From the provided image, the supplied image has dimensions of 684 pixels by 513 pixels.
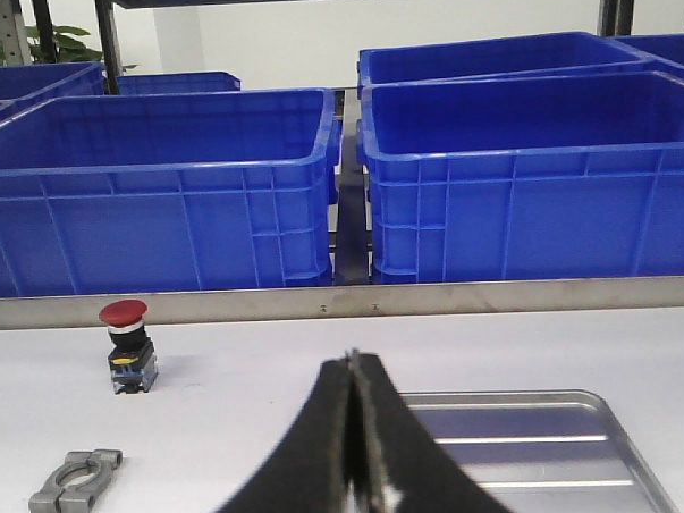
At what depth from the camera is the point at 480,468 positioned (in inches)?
15.13

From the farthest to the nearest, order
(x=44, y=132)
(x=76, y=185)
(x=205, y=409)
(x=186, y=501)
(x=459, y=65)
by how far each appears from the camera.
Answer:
(x=459, y=65) > (x=44, y=132) > (x=76, y=185) > (x=205, y=409) > (x=186, y=501)

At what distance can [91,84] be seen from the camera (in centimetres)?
103.7

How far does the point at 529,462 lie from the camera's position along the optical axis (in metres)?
0.388

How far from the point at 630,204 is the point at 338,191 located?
1.328 ft

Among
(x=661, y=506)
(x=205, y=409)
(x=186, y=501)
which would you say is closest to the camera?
(x=661, y=506)

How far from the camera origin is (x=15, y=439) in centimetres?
44.4

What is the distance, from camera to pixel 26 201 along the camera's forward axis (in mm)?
567

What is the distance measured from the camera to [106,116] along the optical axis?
826 mm

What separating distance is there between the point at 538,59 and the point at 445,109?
37.2cm

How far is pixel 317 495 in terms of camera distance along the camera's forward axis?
6.9 cm

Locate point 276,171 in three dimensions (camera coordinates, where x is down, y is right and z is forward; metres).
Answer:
(-0.082, -0.064, 0.541)

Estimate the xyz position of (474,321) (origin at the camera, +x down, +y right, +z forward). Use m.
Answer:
(0.068, 0.138, 0.582)

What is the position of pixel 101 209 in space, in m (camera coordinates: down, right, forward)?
(-0.048, -0.244, 0.570)

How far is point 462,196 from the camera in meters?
0.551

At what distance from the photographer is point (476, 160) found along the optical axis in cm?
53.1

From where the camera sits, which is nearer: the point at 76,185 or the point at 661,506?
the point at 661,506

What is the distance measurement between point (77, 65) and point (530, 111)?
2.836ft

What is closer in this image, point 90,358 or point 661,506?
point 661,506

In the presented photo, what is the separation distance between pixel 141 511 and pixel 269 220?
0.952ft

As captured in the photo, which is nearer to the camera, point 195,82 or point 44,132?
point 44,132

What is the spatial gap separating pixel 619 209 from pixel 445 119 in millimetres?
325

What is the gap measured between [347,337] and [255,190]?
0.571ft
